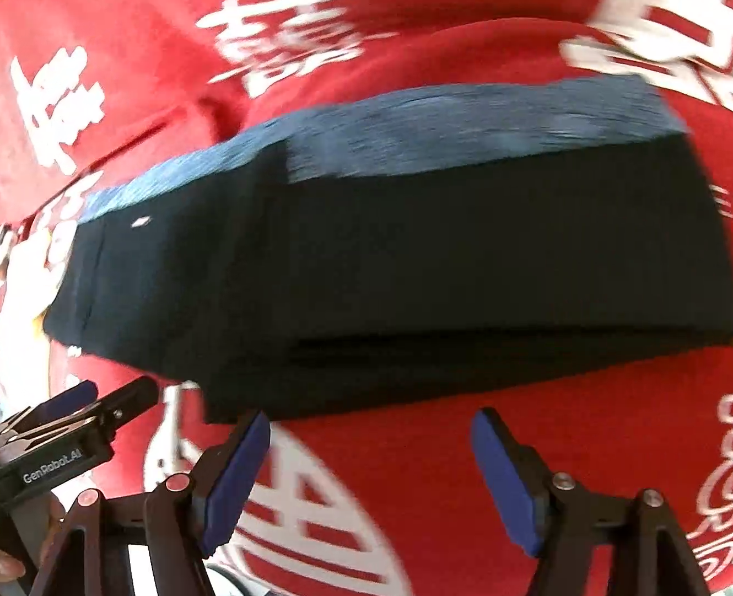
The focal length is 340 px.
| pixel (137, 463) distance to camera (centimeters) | 24.4 |
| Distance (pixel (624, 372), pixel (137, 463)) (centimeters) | 39.2 |
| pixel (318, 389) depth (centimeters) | 17.7 |
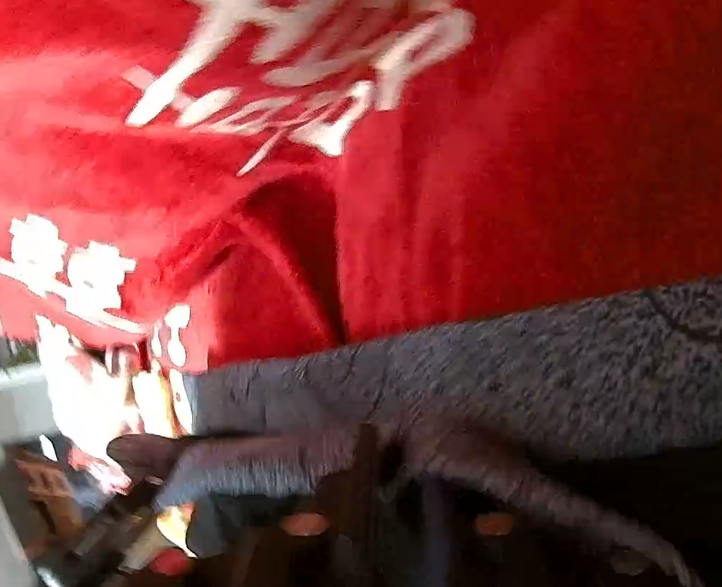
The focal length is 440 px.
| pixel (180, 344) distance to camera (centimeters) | 45.4 |
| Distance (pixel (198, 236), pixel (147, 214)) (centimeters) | 4.3 |
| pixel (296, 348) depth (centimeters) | 25.6 |
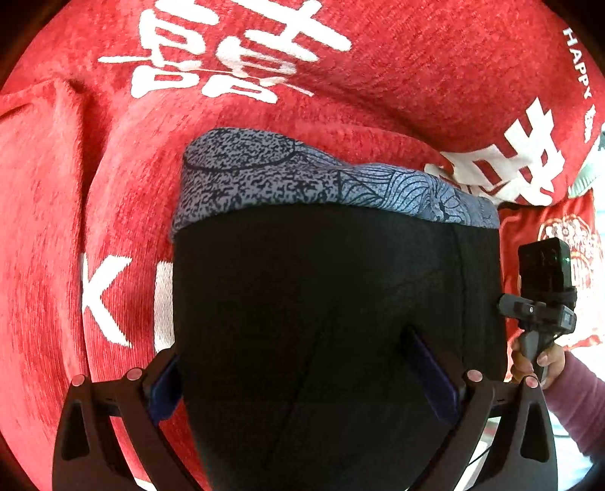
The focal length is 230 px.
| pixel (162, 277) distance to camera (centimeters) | 11.1 |
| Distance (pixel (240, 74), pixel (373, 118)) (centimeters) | 12.8 |
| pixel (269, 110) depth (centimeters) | 16.3 |
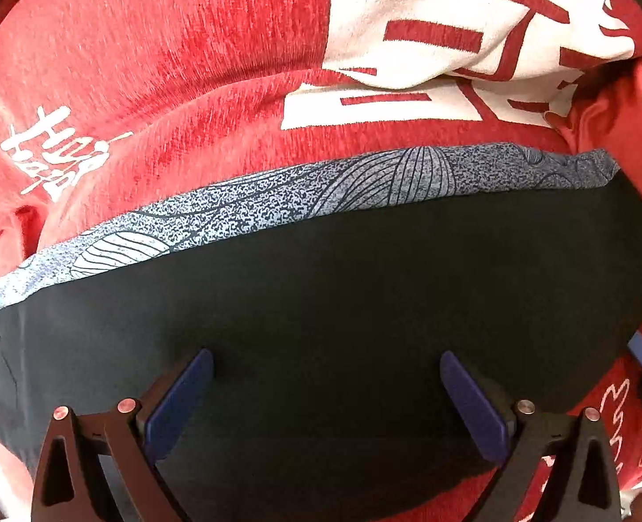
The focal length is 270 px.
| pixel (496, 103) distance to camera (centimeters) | 18.5 |
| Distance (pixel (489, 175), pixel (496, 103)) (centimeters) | 14.0 |
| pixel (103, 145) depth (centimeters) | 19.5 |
